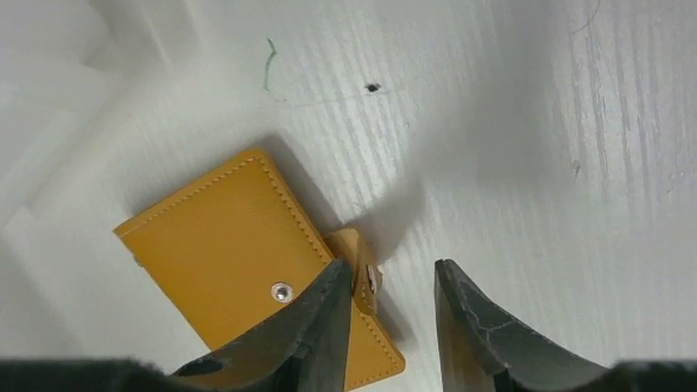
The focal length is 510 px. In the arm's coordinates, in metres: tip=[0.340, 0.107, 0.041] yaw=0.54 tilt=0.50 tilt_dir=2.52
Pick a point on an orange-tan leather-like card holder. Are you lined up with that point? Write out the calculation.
Orange-tan leather-like card holder: pixel (226, 244)
Going straight down, the gripper lands at: (415, 213)
Error right in the picture ≈ -0.069 m
Error up in the picture ≈ -0.014 m
Picture right, in the arm's axes = (cos(yaw), sin(yaw)) = (cos(0.54), sin(0.54)) = (0.858, 0.514)
Picture up, in the arm's axes = (-sin(yaw), cos(yaw)) = (-0.514, 0.858)
Move = error right · picture right + error up · picture up = -0.069 · (0.858, 0.514) + (-0.014) · (-0.514, 0.858) = (-0.052, -0.047) m
New position = tip + move = (0.340, 0.107) + (-0.052, -0.047) = (0.288, 0.060) m
Distance to move = √((-0.052)² + (-0.047)²) = 0.070 m
Lined up (within 0.02 m)? 0.070 ≥ 0.02, so no
